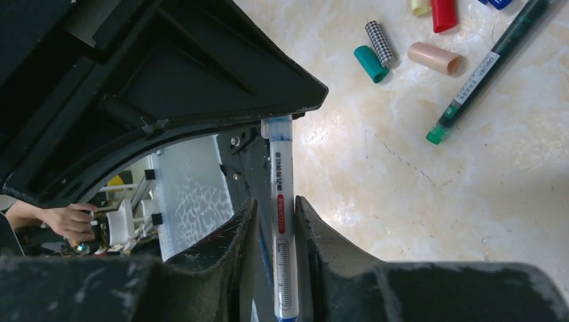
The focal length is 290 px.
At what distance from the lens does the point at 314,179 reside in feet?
0.943

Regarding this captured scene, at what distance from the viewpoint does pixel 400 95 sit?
0.682 ft

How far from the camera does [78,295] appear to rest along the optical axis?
31mm

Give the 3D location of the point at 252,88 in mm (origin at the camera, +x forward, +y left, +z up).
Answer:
(121, 13, 31)

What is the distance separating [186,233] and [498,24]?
576mm

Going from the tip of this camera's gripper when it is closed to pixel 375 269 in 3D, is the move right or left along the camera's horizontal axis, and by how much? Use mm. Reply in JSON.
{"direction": "right", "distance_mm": 16}

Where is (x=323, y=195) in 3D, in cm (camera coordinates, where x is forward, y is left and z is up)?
(27.8, -3.7, -3.1)

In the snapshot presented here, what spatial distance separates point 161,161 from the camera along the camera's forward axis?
699 millimetres

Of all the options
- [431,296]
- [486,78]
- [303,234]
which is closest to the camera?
[431,296]

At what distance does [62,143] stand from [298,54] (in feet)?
0.807

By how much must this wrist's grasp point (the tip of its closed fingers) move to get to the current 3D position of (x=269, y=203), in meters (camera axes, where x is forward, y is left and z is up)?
(0.201, 0.014, -0.028)

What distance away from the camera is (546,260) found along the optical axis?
0.489ft

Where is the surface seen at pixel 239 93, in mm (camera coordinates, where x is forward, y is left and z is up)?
(119, 19, 29)

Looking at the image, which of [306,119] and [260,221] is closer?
[306,119]

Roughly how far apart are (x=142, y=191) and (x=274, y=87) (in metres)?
0.797

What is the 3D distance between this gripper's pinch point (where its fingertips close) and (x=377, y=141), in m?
0.114

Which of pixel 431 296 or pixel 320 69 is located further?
pixel 320 69

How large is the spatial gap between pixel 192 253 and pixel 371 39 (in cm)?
20.0

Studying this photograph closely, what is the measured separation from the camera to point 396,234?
0.717 feet

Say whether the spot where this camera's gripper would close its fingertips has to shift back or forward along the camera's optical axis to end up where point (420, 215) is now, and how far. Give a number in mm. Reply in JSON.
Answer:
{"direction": "forward", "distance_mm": 53}

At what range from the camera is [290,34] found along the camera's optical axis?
0.986 ft

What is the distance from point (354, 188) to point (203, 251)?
0.187m

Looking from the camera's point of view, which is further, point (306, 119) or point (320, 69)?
point (306, 119)

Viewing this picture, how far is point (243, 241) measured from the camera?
9.3cm

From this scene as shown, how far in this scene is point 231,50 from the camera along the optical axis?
11.9cm

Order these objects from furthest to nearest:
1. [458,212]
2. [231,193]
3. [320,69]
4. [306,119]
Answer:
[231,193] → [306,119] → [320,69] → [458,212]

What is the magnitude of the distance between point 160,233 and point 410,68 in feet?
2.374
